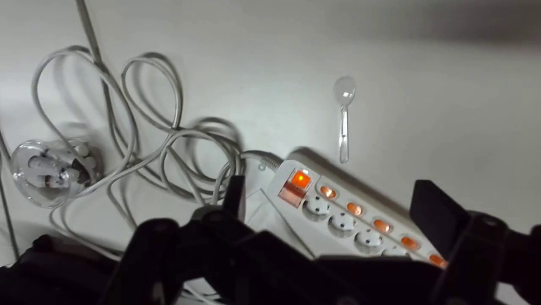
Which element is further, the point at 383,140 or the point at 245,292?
the point at 383,140

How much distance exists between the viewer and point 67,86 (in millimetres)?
533

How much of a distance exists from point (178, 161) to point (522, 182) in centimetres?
47.2

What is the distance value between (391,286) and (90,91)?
56.8 cm

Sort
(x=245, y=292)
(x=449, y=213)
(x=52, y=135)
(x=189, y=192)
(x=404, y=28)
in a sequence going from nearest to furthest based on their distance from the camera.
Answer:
(x=245, y=292) < (x=449, y=213) < (x=404, y=28) < (x=189, y=192) < (x=52, y=135)

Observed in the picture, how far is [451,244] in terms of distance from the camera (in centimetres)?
12.9

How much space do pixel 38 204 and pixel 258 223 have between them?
1.414 ft

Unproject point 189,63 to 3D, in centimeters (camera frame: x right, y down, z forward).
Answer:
(-12.0, -13.2, 46.5)

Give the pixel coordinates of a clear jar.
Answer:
[52,173]

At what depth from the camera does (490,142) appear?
1.270 ft

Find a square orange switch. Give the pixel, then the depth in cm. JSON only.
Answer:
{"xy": [301, 180], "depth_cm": 43.1}

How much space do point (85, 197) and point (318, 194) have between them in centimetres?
45.2

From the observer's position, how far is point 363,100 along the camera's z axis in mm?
413

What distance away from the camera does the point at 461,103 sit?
15.11 inches

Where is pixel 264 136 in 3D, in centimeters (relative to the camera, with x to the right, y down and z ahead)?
(-0.9, -2.3, 46.6)

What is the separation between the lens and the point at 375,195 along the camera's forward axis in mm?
445

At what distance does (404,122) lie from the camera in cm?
40.7

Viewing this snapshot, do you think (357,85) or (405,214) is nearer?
(357,85)

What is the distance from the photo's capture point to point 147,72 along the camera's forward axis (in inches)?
19.15
